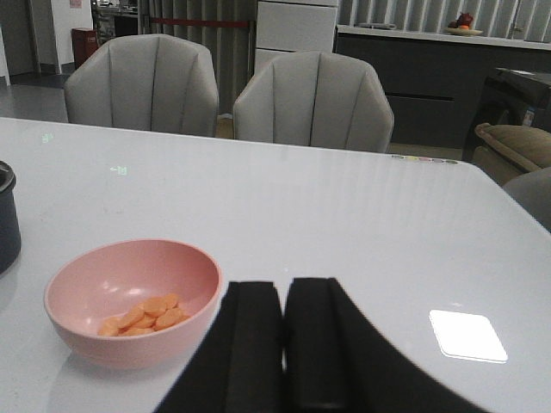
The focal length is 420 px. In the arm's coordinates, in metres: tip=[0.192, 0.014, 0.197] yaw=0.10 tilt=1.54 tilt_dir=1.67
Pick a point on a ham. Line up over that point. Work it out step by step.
Ham: pixel (144, 315)
Where the gripper would land: (284, 312)
Error right in the image ≈ -0.113 m
Error up in the image ≈ 0.203 m
Image right, in the arm's axes = (cos(yaw), sin(yaw)) = (cos(0.10), sin(0.10)) = (0.995, 0.100)
Image up, in the arm's axes = (-sin(yaw), cos(yaw)) = (-0.100, 0.995)
Move = error right * image right + error up * image up = -0.113 * (0.995, 0.100) + 0.203 * (-0.100, 0.995) = (-0.133, 0.191) m
Goal = tip + move = (0.192, 0.014) + (-0.133, 0.191) = (0.059, 0.205) m
Distance to move = sqrt((-0.133)^2 + 0.191^2) = 0.233 m
Lined up already (within 0.02 m)? 0.233 >= 0.02, so no
